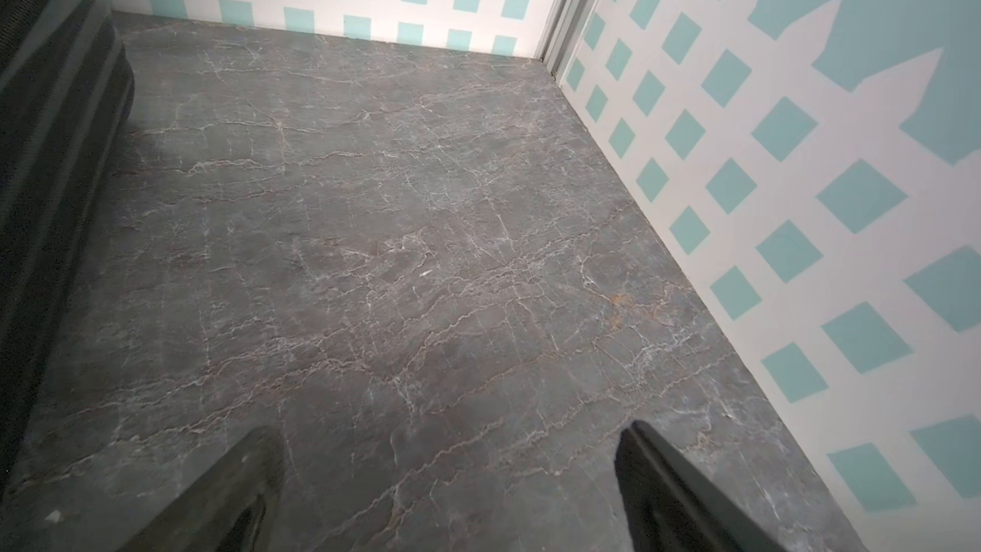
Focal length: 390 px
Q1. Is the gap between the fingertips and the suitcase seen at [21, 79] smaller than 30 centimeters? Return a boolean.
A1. True

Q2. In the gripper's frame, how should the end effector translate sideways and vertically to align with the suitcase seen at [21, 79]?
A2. Left 16.7 centimeters and up 7.3 centimeters

